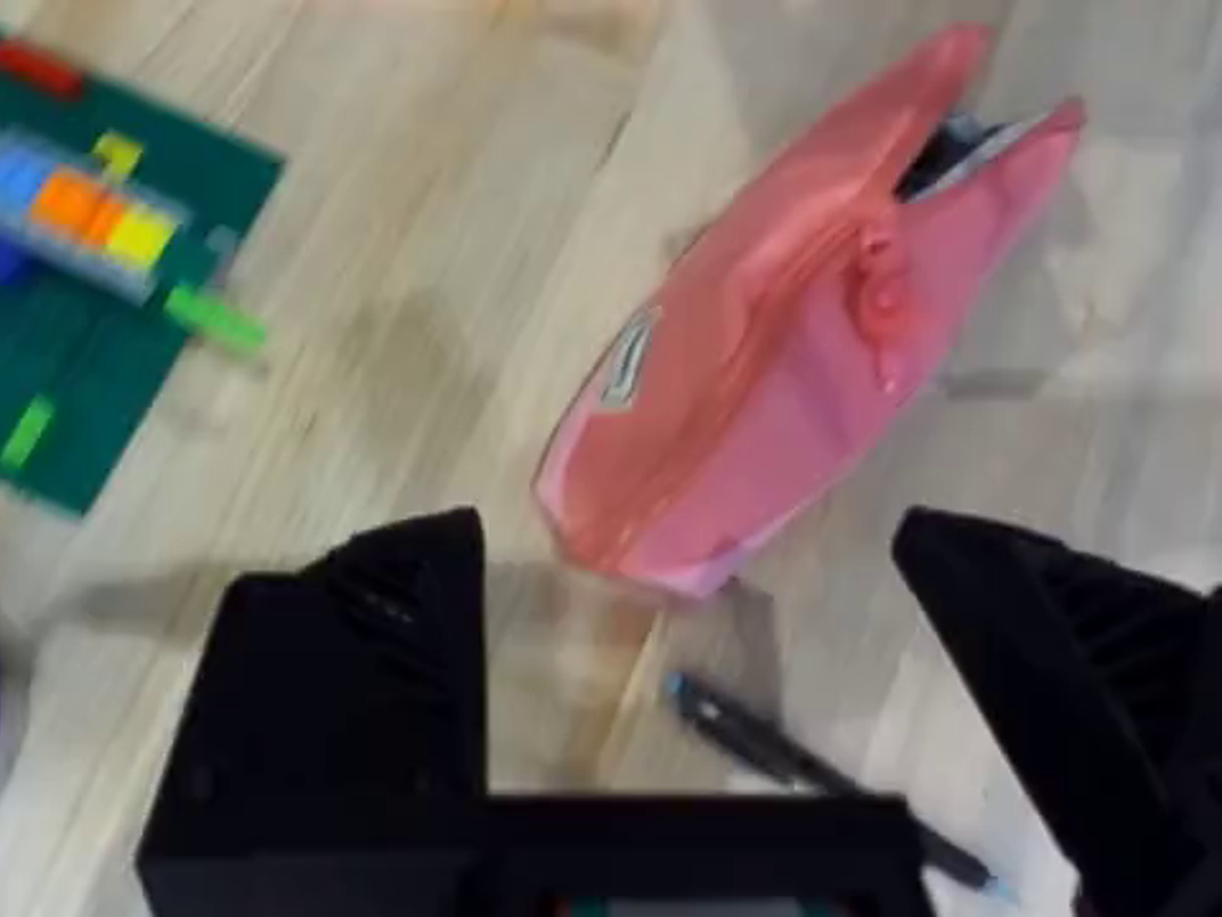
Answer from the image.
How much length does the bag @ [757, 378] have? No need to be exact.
approximately 21 cm
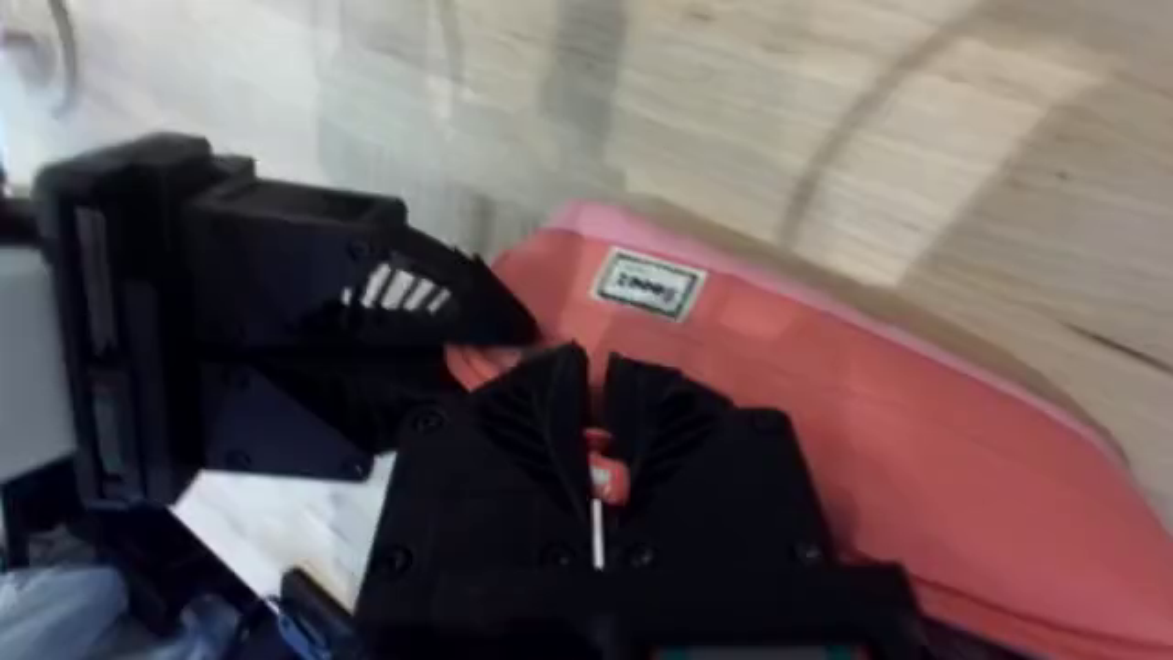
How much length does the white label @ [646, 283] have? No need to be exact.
approximately 3 cm
